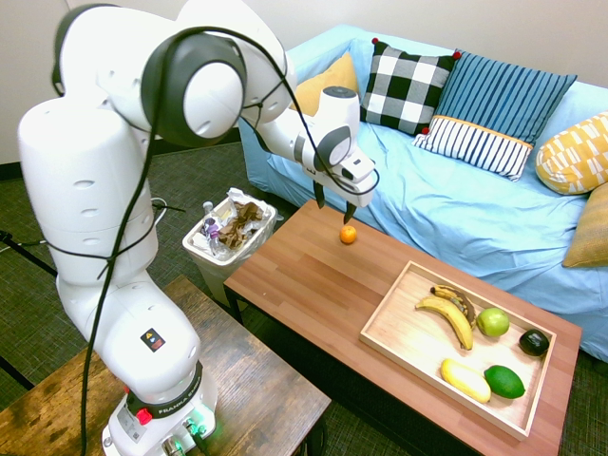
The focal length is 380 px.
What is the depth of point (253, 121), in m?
0.533
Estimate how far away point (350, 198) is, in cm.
88.8
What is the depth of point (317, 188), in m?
0.975
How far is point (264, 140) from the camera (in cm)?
75.9
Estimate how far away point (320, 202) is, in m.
1.007
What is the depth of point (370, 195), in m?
0.869
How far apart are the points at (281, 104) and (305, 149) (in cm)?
20.1
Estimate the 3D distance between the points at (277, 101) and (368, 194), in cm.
40.2
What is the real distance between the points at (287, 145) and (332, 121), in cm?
9.8
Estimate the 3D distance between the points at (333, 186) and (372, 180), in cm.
10.0
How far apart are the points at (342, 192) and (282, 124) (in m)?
0.236
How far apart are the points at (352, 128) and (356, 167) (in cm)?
8.7
